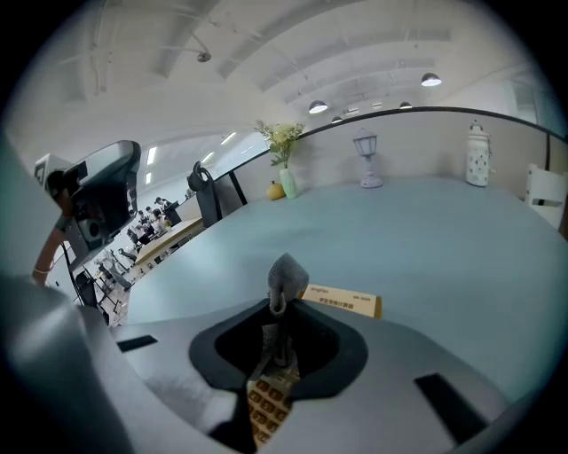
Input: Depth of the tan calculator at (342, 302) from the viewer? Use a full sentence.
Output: The camera is separated from the tan calculator at (342, 302) by 109 millimeters.
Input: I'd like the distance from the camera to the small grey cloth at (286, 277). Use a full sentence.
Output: The small grey cloth at (286, 277) sits 102 millimeters from the camera.
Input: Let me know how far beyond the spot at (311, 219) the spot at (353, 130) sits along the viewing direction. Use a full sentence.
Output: Relative to the spot at (311, 219), the spot at (353, 130) is further back by 72 millimeters.
